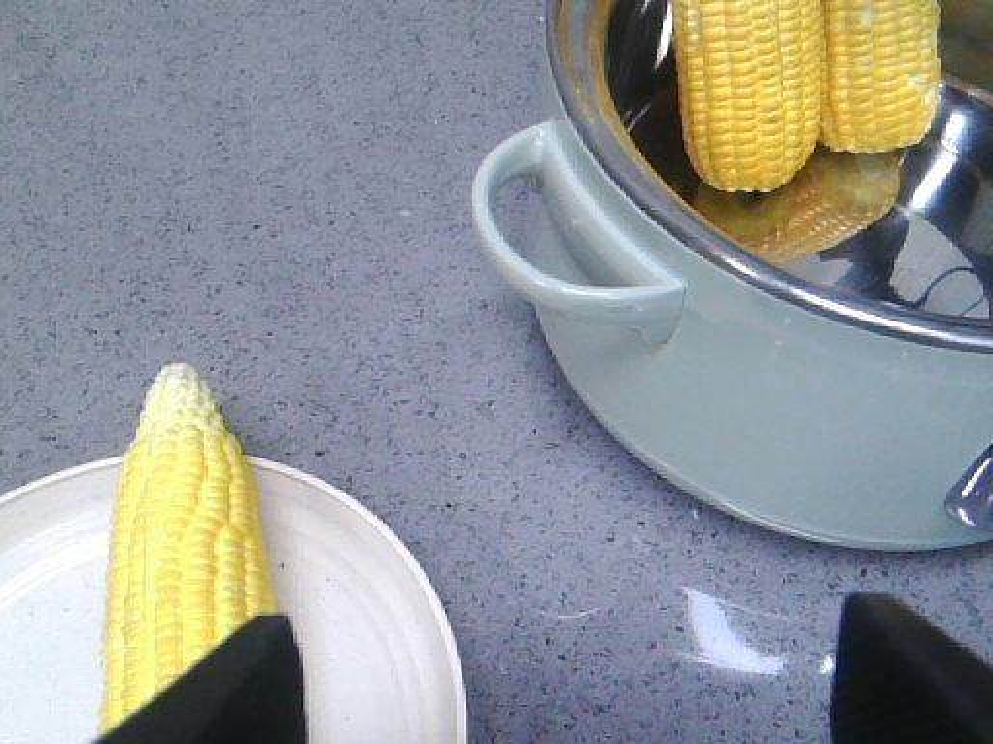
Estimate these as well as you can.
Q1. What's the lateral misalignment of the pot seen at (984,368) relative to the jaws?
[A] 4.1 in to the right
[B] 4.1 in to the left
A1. [A]

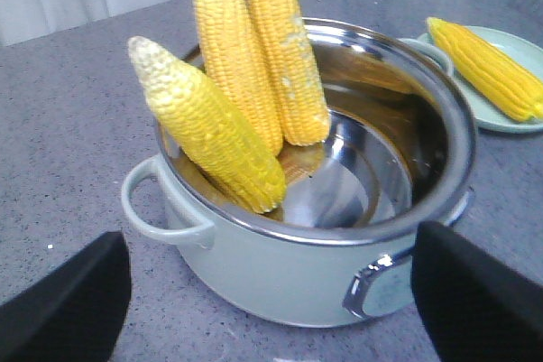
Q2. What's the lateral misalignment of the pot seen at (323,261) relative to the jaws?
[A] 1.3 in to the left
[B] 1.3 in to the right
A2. [B]

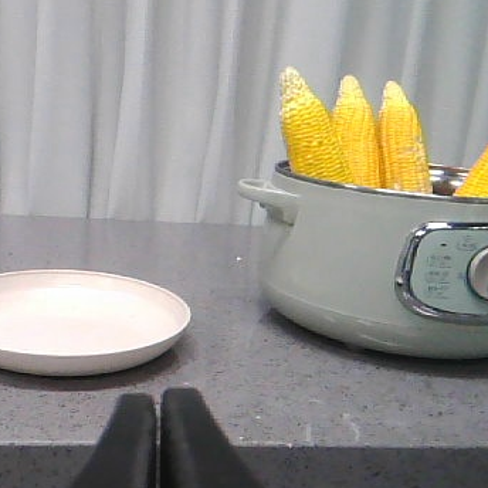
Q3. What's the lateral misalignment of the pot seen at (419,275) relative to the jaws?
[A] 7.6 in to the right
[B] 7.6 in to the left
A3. [A]

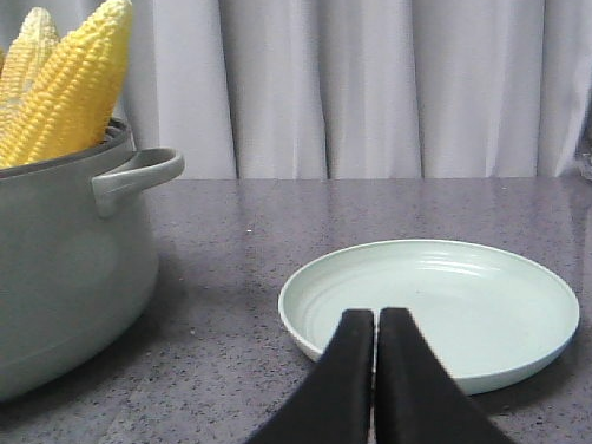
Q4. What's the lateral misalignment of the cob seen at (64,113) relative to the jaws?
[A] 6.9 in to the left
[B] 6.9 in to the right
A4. [A]

